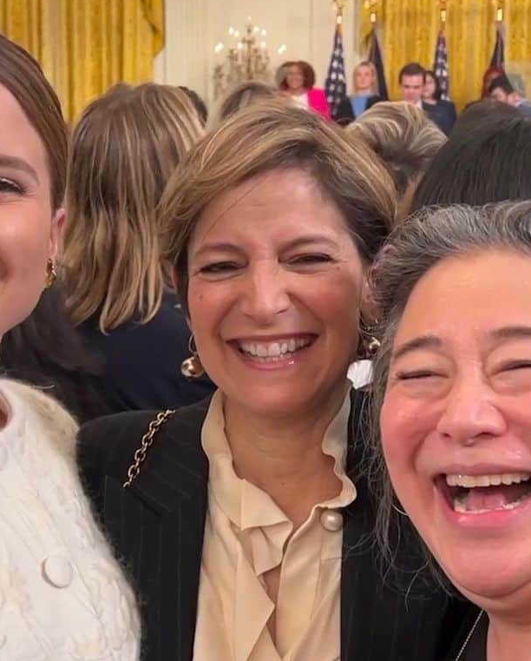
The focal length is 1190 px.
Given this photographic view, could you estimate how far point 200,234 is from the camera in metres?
1.84

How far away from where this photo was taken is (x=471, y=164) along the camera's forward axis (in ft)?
6.13

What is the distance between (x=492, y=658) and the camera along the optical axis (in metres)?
1.47

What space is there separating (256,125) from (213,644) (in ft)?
2.58

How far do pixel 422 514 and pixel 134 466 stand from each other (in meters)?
0.57

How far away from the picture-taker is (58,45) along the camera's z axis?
40.8ft

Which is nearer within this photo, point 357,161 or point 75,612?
point 75,612

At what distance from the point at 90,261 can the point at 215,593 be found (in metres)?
1.32

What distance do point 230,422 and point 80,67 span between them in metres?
10.9

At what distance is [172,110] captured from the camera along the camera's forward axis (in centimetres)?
301

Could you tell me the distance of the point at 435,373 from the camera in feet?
4.55

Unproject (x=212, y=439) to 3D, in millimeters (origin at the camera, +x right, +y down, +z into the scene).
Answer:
(-85, 174, 1892)

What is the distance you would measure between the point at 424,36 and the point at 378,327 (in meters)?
10.5

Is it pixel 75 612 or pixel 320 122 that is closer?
pixel 75 612

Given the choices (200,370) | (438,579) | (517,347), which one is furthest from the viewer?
(200,370)

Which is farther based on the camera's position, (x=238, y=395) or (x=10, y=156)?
(x=238, y=395)

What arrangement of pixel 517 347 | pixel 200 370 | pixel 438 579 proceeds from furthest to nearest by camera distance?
pixel 200 370, pixel 438 579, pixel 517 347

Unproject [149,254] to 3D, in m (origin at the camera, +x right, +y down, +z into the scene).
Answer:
(-0.28, -0.18, 2.87)

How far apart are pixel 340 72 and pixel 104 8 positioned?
279cm

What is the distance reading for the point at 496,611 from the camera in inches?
54.7

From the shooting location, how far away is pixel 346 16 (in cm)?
1183

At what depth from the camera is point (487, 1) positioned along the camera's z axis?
11630 millimetres

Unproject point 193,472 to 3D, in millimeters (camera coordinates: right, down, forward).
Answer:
(-111, 221, 1842)
